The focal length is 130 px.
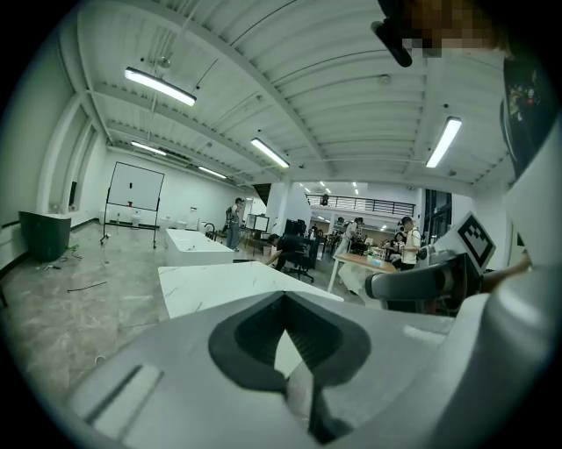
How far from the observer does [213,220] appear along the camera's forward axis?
194.85 inches

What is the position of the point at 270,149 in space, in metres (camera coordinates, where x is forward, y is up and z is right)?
(2.552, 1.579, -0.221)

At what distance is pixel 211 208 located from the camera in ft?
15.792

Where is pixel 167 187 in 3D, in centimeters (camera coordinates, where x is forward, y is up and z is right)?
(374.2, 132.9, -402.9)

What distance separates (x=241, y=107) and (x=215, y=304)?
2666 millimetres

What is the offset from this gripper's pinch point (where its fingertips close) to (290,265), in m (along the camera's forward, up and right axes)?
(3.007, -0.929, 0.202)

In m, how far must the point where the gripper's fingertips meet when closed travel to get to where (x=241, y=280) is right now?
0.654

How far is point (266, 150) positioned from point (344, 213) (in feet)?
14.228

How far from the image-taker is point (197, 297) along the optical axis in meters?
0.417

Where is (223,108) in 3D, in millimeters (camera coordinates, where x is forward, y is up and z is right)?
(1764, 2043, -1013)

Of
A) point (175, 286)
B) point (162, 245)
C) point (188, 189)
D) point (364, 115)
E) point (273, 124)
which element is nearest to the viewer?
point (175, 286)

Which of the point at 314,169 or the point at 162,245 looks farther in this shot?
the point at 314,169

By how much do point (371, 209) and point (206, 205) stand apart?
7.054 m

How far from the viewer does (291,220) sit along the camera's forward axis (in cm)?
478.9

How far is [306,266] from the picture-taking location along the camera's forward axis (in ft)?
9.099

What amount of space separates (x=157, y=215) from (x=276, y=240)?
4.298 meters

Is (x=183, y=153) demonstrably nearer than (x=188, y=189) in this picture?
Yes

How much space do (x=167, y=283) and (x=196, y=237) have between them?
2.338 metres

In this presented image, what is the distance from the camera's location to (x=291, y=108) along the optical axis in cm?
162.8

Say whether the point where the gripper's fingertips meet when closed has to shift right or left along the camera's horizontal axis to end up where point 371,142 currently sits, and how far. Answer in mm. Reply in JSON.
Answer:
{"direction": "right", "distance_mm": 1627}

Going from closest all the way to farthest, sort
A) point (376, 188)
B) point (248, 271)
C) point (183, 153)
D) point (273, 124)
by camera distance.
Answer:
point (248, 271)
point (273, 124)
point (183, 153)
point (376, 188)

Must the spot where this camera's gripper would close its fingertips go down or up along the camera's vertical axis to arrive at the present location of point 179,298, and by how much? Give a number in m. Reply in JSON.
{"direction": "down", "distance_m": 0.215}

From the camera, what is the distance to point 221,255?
1.759 meters

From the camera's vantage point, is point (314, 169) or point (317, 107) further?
point (314, 169)

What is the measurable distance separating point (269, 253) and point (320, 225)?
2523 mm

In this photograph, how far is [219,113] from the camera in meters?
1.905

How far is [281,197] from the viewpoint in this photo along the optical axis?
15.290ft
